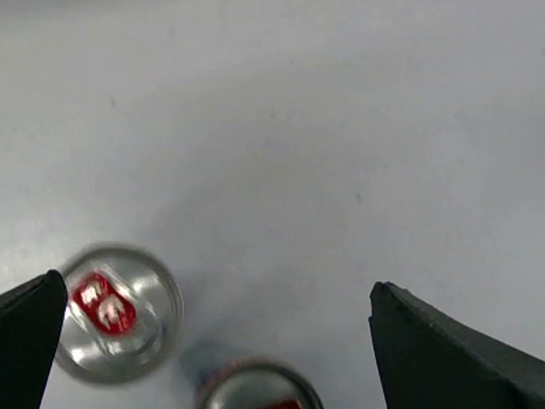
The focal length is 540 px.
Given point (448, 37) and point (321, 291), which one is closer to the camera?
point (321, 291)

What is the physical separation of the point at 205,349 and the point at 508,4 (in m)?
0.34

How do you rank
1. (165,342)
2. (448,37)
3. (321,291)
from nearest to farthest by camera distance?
(165,342) → (321,291) → (448,37)

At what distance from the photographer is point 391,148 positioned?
376 mm

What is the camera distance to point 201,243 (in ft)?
1.09

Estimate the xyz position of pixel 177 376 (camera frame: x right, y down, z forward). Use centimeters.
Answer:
(-5.7, 10.3, 31.4)

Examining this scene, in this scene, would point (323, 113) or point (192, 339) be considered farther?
point (323, 113)

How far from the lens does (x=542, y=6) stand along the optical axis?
0.43 meters

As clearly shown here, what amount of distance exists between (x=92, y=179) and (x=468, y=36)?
289 mm

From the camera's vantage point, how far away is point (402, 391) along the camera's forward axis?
122mm

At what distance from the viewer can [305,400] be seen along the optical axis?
0.20m

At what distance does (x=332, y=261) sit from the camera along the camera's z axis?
1.151 feet

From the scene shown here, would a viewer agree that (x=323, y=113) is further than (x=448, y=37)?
No

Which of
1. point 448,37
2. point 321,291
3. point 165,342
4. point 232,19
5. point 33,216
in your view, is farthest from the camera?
point 448,37

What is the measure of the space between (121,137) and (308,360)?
0.598 feet

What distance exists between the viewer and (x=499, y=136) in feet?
1.31

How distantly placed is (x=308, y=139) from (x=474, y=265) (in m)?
0.14

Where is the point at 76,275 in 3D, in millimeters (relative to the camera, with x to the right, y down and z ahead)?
(-71, 26, 189)

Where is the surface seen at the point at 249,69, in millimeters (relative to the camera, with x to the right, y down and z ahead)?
(-16, -90, 364)

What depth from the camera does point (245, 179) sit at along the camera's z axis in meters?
0.35

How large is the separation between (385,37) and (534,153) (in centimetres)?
13.7

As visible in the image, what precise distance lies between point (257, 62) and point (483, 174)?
0.582ft

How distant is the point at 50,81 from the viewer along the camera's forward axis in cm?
33.1
